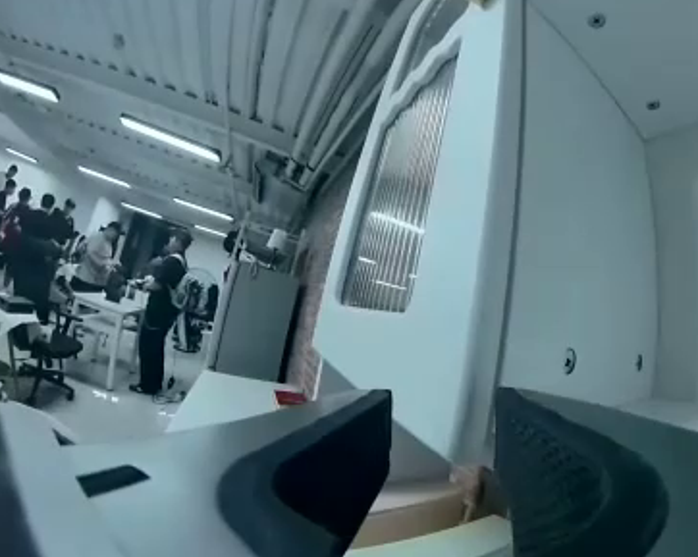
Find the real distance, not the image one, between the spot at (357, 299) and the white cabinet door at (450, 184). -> 15.5 centimeters.
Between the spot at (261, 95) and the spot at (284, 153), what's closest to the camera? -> The spot at (261, 95).
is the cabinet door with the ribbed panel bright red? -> no, it's white
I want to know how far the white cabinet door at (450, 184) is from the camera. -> 14.8 centimeters.
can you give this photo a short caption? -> a gripper reaches toward an open cabinet while people stand around in a busy workroom behind it.
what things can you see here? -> an open cabinet with a ribbed panel in its door, gripper jaws, people standing around tables, an office chair, ceiling lights and pipes.
